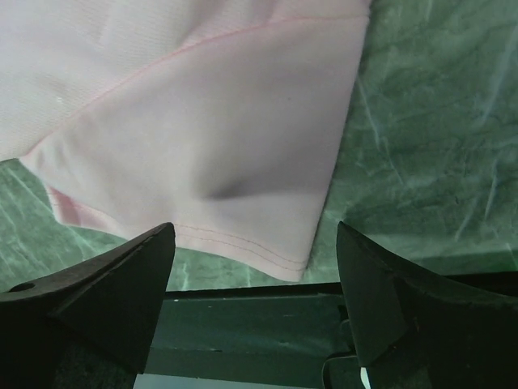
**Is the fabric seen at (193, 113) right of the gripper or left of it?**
left

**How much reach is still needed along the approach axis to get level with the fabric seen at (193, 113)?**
0.030 metres

